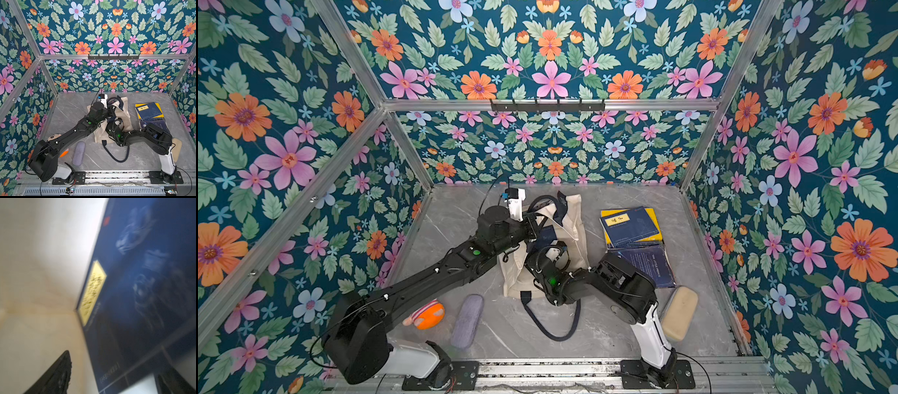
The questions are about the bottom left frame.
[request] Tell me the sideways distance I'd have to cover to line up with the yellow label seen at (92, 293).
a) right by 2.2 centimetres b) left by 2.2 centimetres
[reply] b
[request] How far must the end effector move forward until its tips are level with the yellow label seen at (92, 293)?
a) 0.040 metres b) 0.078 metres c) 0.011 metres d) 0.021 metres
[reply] b
